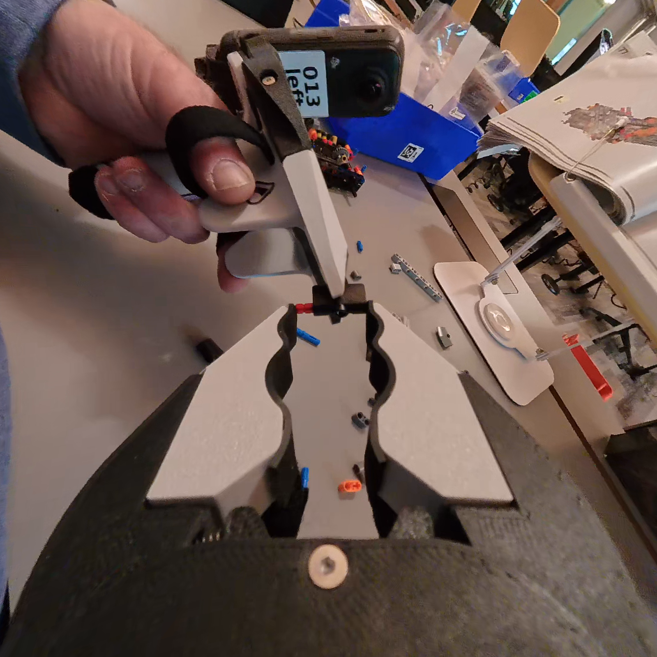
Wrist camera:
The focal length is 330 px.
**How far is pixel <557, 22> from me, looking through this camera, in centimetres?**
154.6 centimetres

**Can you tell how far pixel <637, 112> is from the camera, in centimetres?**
37.8 centimetres

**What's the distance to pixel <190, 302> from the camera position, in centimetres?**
24.9 centimetres

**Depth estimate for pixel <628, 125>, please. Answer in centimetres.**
37.4 centimetres

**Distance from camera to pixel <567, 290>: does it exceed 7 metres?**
Nope

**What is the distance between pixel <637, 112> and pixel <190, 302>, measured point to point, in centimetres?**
52.0 centimetres

